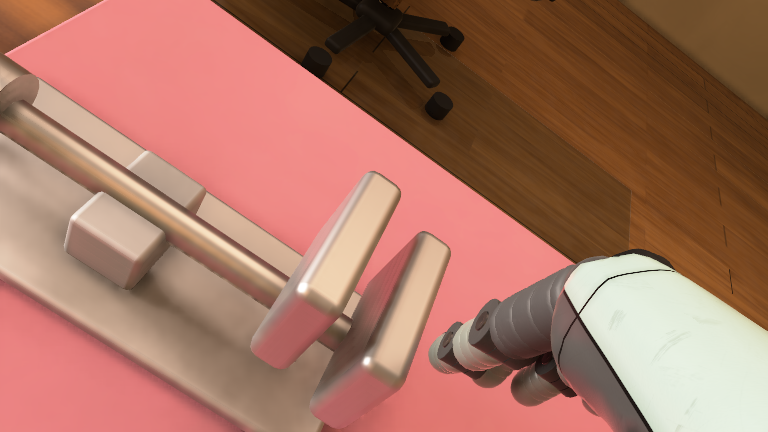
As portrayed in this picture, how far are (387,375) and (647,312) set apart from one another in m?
0.112

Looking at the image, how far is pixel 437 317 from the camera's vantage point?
1.083 ft

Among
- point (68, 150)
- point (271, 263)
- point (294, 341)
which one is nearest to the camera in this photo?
point (294, 341)

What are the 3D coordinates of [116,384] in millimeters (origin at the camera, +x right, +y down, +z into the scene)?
(-103, 65, 230)

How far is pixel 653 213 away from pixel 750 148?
1.329 m

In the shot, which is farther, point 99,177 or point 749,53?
point 749,53

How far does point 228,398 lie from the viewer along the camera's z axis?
24.3cm

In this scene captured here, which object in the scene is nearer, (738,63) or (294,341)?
(294,341)

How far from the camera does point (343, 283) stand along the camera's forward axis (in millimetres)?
198

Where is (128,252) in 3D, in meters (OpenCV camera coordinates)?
(-0.098, 0.014, 0.229)

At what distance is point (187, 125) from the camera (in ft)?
1.043

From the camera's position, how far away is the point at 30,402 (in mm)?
212

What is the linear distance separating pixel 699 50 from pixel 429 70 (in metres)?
2.342

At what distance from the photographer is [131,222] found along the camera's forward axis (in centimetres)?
23.6

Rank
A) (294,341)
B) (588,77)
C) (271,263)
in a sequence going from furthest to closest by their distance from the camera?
(588,77) → (271,263) → (294,341)

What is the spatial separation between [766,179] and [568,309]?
11.015 ft

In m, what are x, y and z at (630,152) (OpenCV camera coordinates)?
(0.965, -0.249, 2.344)

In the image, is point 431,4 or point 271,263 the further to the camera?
point 431,4

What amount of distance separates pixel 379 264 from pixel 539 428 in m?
0.123

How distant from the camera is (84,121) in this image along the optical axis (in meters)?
0.282

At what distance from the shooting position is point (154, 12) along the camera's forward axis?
0.353 metres

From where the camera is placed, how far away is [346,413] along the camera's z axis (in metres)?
0.223

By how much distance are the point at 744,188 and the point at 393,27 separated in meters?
1.910
